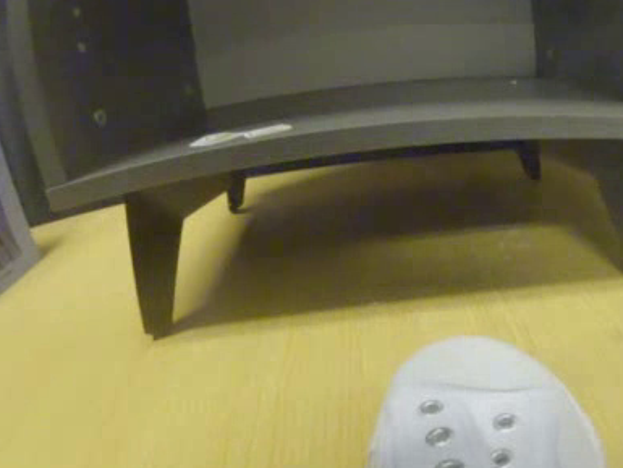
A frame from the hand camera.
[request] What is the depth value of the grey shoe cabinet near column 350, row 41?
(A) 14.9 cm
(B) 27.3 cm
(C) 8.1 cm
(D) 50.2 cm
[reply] D
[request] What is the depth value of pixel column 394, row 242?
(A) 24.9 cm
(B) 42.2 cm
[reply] B
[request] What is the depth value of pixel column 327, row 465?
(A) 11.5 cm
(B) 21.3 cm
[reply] B
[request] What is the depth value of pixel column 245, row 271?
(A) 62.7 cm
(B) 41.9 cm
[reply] B
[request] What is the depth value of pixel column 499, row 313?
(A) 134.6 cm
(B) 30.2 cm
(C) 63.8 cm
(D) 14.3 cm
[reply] B
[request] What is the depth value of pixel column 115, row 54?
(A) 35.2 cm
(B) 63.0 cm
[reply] A
